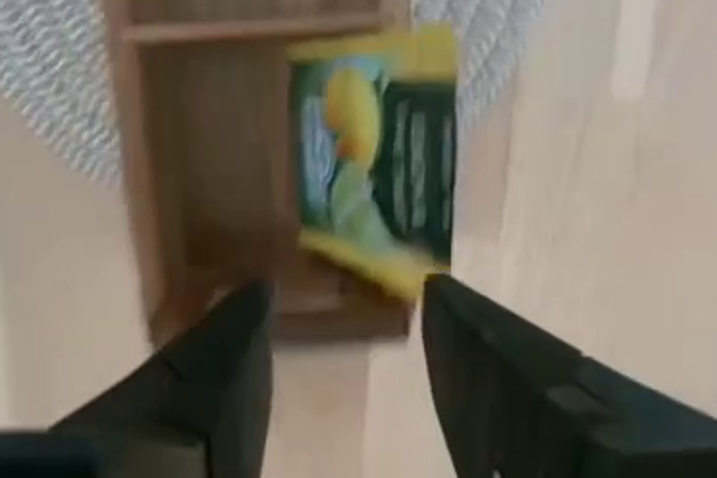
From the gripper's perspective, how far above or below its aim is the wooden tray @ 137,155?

up 0.010 m

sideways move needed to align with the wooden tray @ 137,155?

left 0.048 m

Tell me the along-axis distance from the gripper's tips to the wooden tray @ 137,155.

0.067 m

